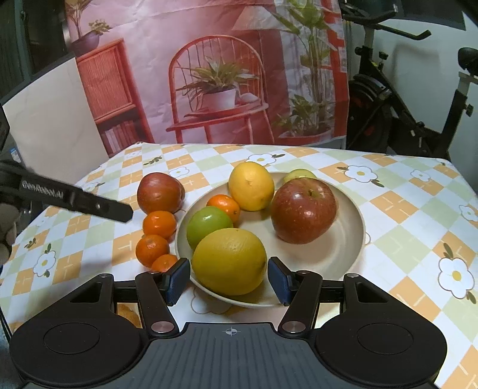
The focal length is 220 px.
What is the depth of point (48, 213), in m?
0.401
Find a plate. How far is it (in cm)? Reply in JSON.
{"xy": [334, 251], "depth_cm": 20.0}
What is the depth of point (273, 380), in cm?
3.8
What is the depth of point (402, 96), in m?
0.908
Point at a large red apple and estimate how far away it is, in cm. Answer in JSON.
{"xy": [304, 204], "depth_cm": 18.4}
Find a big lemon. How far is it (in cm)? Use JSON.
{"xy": [229, 261], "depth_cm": 15.4}
